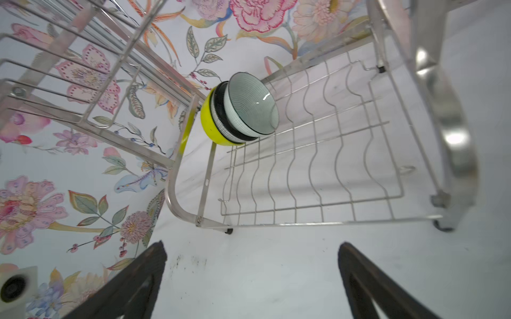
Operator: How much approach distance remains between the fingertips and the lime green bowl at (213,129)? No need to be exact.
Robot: 22 centimetres
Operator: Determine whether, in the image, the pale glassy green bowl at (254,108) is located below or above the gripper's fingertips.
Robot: Above
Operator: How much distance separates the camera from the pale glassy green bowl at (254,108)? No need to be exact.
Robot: 32 centimetres
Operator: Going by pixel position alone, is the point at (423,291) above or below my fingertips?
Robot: Below
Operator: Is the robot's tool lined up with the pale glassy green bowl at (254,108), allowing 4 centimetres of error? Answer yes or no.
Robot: Yes
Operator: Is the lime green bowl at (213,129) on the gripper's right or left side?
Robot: Left
